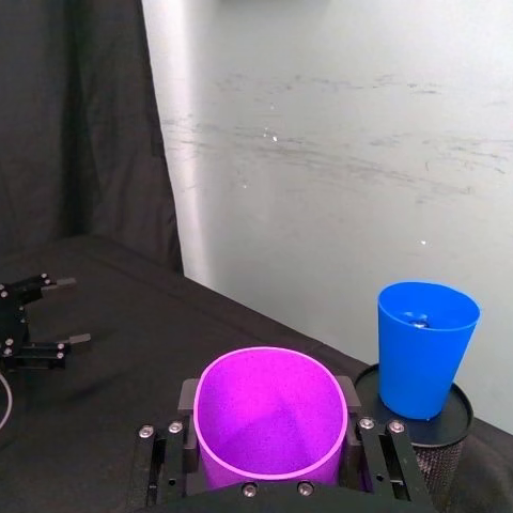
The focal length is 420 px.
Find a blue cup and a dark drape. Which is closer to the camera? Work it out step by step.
Blue cup: pixel (410, 304), depth ≈ 30.9 cm
Dark drape: pixel (28, 139), depth ≈ 78.4 cm
Depths: 30.9 < 78.4
Answer: blue cup
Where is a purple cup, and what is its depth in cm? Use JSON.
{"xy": [270, 410], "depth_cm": 16.9}
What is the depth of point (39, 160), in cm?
80.5
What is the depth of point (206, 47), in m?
0.889
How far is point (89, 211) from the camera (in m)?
0.936
